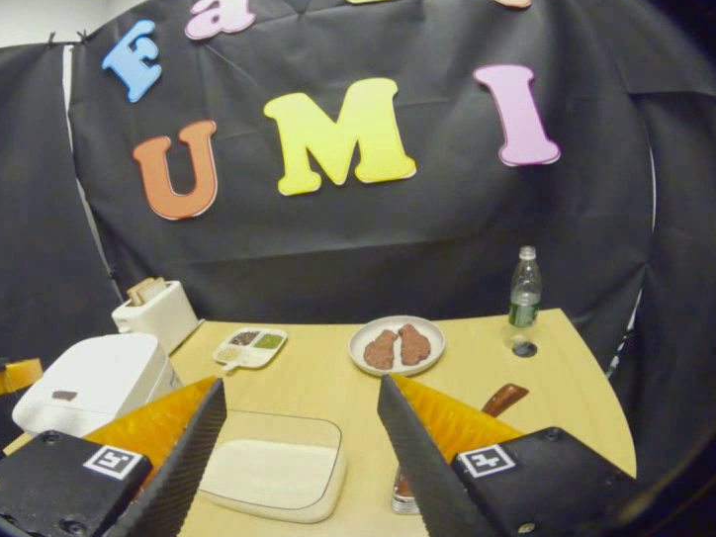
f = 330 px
The depth of the rice tray at column 275, row 475 is fourteen inches.
From the look of it, the spot at column 559, row 174 is twenty-seven inches from the camera.
Seen from the camera, the spot at column 279, row 116 lies at a depth of twenty-nine inches.
The spot at column 364, row 344 lies at roughly twenty-seven inches from the camera.
From the camera's viewpoint, the farther of the spot at column 418, row 244 and the spot at column 106, row 363 is the spot at column 418, row 244.
The real-world distance between the rice tray at column 275, row 475 and the spot at column 279, row 116 is approximately thirty-five inches.
